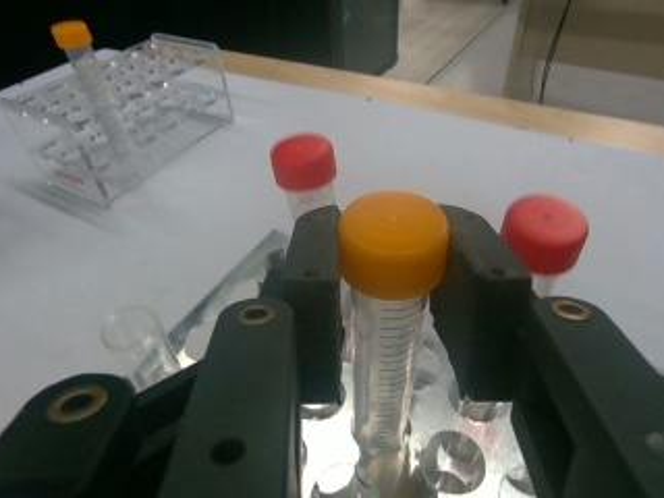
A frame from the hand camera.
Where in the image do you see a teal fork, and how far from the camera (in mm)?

Not in frame.

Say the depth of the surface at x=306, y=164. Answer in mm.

143mm.

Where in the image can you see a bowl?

Not found.

